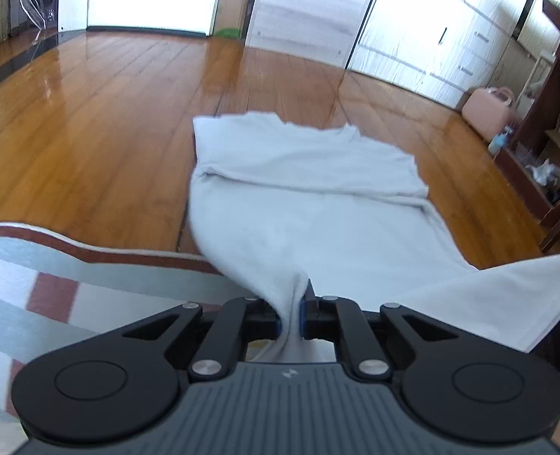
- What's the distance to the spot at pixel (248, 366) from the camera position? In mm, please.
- 63 mm or so.
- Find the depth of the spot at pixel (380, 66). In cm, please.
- Looks like 103.4 cm.
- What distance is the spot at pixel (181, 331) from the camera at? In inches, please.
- I'd estimate 3.1 in.
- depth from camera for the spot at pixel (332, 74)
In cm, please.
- 96.3 cm.
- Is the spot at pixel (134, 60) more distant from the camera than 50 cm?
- Yes.
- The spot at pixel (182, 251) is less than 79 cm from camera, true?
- Yes.
